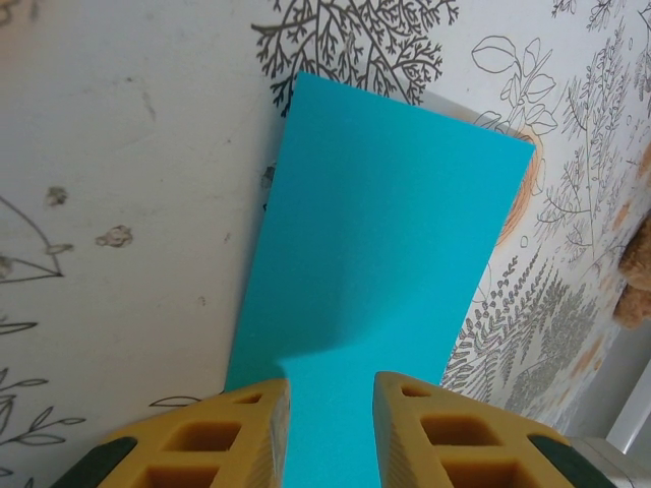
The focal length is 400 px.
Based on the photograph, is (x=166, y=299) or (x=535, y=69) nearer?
(x=166, y=299)

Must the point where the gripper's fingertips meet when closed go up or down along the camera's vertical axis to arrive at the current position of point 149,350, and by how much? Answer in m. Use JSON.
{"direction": "up", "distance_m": 0.017}

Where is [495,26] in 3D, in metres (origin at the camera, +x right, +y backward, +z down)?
(0.041, -0.093, -0.051)

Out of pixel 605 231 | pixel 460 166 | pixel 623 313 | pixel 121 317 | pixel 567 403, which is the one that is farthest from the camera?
pixel 567 403

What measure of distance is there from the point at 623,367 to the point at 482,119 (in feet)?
1.945

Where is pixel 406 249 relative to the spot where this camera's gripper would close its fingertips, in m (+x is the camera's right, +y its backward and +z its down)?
(0.018, -0.001, -0.034)

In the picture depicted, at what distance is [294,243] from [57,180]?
0.039m

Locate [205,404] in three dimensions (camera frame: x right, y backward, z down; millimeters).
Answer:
(-22, -76, 30)

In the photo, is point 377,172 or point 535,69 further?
point 535,69

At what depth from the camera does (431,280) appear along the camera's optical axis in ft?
0.342

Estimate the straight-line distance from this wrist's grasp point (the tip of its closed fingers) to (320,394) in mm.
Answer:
6

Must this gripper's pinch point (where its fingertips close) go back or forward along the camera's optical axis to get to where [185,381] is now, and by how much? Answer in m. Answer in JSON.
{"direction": "back", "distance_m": 0.020}

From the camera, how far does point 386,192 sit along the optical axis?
3.29 inches

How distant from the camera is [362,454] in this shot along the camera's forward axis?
4.80 inches

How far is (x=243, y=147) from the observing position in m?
0.063

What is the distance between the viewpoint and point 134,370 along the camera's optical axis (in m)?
0.066

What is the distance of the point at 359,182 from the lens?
0.079 metres

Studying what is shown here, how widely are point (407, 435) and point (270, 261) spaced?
3.8cm

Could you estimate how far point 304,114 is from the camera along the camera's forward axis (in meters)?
0.066

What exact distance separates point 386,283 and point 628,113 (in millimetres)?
166

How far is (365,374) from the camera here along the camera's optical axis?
0.105 metres

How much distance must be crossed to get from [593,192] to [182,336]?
0.670ft

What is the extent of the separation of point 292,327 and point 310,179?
3.2 centimetres

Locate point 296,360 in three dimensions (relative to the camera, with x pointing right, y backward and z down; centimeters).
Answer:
(-0.5, -8.9, 2.6)

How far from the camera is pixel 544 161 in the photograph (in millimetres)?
141

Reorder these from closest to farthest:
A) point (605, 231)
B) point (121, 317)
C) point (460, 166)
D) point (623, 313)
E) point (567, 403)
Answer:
point (121, 317) → point (460, 166) → point (605, 231) → point (623, 313) → point (567, 403)
